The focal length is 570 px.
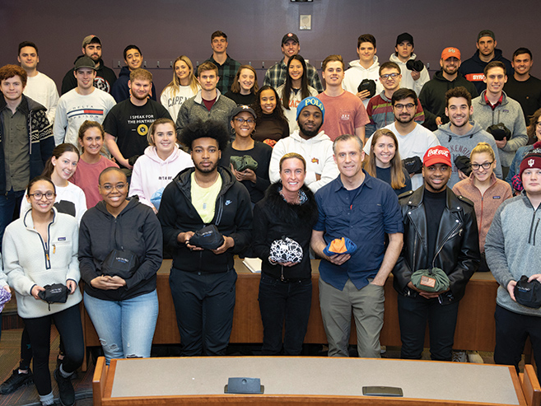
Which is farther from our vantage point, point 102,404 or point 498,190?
point 498,190

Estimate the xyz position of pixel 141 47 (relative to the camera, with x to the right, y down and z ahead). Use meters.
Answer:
(-1.83, -2.20, 8.10)

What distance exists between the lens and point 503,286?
10.1 ft

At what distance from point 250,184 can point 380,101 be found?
5.35 feet

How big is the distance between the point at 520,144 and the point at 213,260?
9.69 ft

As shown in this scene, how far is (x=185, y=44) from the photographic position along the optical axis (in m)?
8.12

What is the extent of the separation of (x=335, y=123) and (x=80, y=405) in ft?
9.40

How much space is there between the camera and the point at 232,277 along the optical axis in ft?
11.2

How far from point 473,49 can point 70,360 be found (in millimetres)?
6964

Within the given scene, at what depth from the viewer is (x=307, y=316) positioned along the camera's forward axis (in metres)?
3.41

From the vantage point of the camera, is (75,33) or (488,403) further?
(75,33)

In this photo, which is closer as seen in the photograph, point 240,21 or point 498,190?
point 498,190

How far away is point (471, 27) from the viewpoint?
26.3ft

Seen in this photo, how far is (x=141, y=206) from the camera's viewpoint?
3.27 meters

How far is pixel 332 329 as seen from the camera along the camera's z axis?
11.1 ft

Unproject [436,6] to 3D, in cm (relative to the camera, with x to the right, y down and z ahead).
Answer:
(231, -274, 801)

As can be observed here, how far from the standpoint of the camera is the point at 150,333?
3.29m

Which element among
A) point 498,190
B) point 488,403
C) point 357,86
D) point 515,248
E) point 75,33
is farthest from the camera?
point 75,33

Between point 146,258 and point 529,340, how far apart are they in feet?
7.74

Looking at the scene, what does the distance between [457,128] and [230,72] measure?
2641 mm

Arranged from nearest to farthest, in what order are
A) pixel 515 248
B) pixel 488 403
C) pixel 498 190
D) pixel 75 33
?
pixel 488 403 → pixel 515 248 → pixel 498 190 → pixel 75 33

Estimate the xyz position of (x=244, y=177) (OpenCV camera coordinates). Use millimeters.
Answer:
(-189, -183, 4112)

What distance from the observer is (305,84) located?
5218mm
